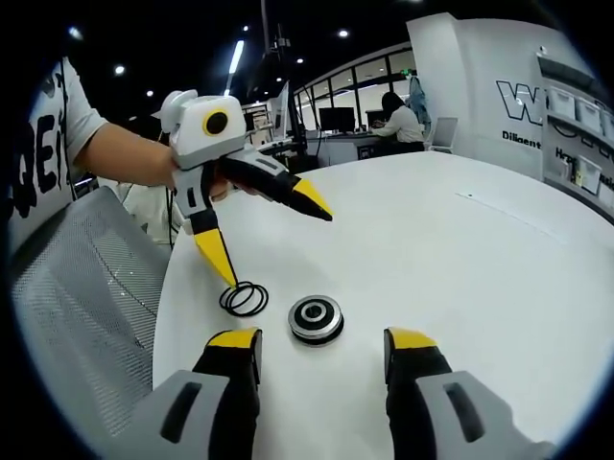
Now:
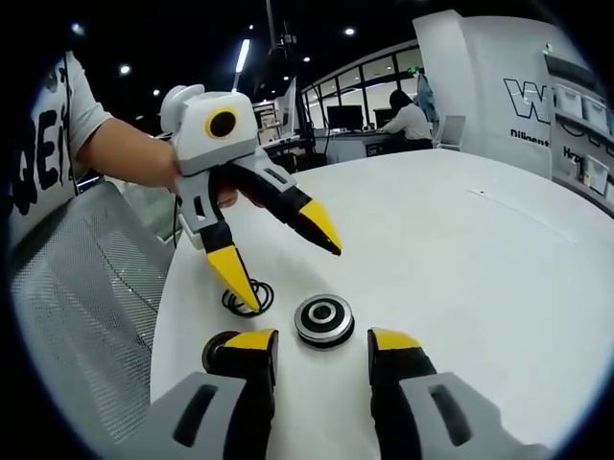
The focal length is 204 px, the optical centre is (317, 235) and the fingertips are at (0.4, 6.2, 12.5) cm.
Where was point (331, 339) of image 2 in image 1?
[322, 336]
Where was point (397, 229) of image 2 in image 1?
[387, 231]
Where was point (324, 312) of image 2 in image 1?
[316, 312]
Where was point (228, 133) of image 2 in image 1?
[222, 131]
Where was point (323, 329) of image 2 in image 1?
[315, 327]
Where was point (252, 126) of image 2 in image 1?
[243, 124]
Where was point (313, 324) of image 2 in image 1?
[305, 322]
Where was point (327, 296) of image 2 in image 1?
[319, 297]
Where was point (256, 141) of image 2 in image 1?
[248, 141]
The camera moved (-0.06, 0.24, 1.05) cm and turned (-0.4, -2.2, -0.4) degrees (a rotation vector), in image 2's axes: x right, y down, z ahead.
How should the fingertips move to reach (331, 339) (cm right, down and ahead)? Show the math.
Same point in image 1: (322, 336)
Lens distortion: small
Without the rotation = (322, 336) rotated by (0.4, 2.2, 0.4) degrees = (329, 334)
Shift in y = 334 − 339 = -5 px, too small to triangulate
Estimated depth ≈ 12.7 cm
Right of the camera ≈ 0.9 cm
Down from the camera ≈ 7.1 cm
From the fingertips = (right, down, depth) − fingertips = (0.9, 7.1, 12.7) − (0.4, 6.2, 12.5) = (0.5, 0.9, 0.2) cm
If I closed now, would that point be between the fingertips? yes
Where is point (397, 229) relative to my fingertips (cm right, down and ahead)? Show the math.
Same point in image 1: (387, 231)
Lens distortion: small
Without the rotation = (387, 231) rotated by (0.4, 2.2, 0.4) degrees = (396, 230)
Shift in x = 396 − 397 = -1 px, too small to triangulate
Estimated depth ≈ 25.8 cm
Right of the camera ≈ 10.8 cm
Down from the camera ≈ -0.9 cm
From the fingertips = (right, down, depth) − fingertips = (10.8, -0.9, 25.8) − (0.4, 6.2, 12.5) = (10.4, -7.1, 13.3) cm
If I closed now, would that point be between the fingertips? no
